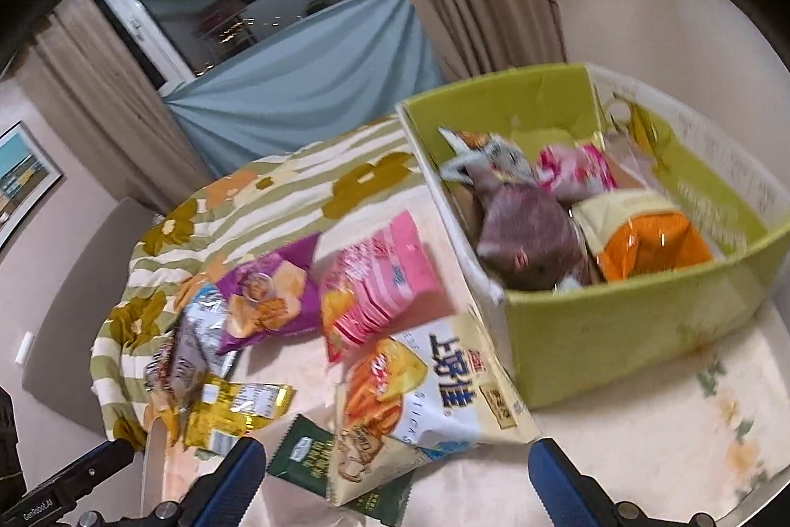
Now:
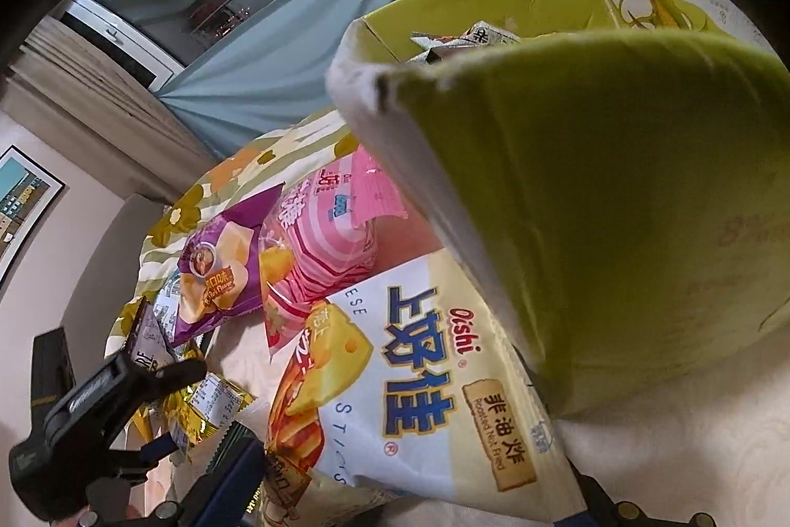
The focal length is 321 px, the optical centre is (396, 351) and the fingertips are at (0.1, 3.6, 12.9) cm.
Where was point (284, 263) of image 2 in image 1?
[344, 304]
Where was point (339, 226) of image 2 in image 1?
[401, 290]
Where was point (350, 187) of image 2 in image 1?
[399, 259]
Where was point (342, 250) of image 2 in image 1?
[400, 305]
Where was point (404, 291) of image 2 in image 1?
[439, 338]
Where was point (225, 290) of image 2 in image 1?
[278, 315]
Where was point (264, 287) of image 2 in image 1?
[328, 319]
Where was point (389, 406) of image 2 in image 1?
[442, 395]
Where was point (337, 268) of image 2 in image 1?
[391, 316]
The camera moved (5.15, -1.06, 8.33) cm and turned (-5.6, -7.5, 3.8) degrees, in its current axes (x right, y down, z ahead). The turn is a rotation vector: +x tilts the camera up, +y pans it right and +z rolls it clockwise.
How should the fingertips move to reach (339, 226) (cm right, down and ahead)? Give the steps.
Match in image 1: (401, 290)
Lens distortion: small
Without the rotation = (401, 290) rotated by (5.6, 7.5, -3.8) degrees = (439, 254)
Parallax in x = 439 - 339 = 100 px
Pixels from centre = 439 - 396 = 43 px
Depth = (focal length * move right - pixels from centre * move ahead) / parallax = (321 * 5.15 - 43 * 8.33) / 100 = (1653.15 - 358.19) / 100 = 1294.96 / 100 = 12.9 cm
Right of the camera ~ -2.5 cm
Down from the camera ~ -5.4 cm
From the fingertips = (right, down, depth) - fingertips = (-2.5, -5.4, 12.9) - (0.1, 3.6, 12.9) = (-2.6, -9.0, 0.0) cm
Would the fingertips close on that exact spot? no
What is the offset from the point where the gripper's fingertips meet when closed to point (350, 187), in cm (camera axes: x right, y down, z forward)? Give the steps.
Match in image 1: (399, 259)
Lens distortion: significant, but it mostly cancels in the depth
Without the rotation = (399, 259) rotated by (5.6, 7.5, -3.8) degrees = (435, 222)
Parallax in x = 435 - 350 = 85 px
Pixels from centre = 435 - 396 = 39 px
Depth = (focal length * move right - pixels from centre * move ahead) / parallax = (321 * 5.15 - 39 * 8.33) / 85 = (1653.15 - 324.87) / 85 = 1328.28 / 85 = 15.6 cm
Right of the camera ~ -2.5 cm
Down from the camera ~ -8.9 cm
From the fingertips = (right, down, depth) - fingertips = (-2.5, -8.9, 15.6) - (0.1, 3.6, 12.9) = (-2.6, -12.5, 2.7) cm
Would the fingertips close on that exact spot? no
